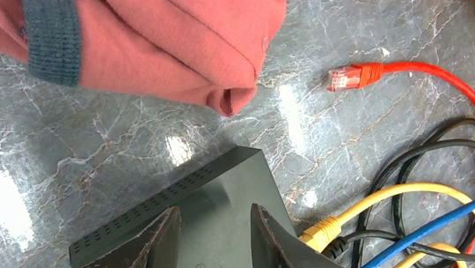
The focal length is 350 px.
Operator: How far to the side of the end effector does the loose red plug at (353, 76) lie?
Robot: Right 8.1 cm.
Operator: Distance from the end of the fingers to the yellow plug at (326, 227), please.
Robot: 8.9 cm.
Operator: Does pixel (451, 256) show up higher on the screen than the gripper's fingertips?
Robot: No.
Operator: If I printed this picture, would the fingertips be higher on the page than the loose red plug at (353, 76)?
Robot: No.
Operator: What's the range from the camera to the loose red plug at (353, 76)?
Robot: 20.0 cm.
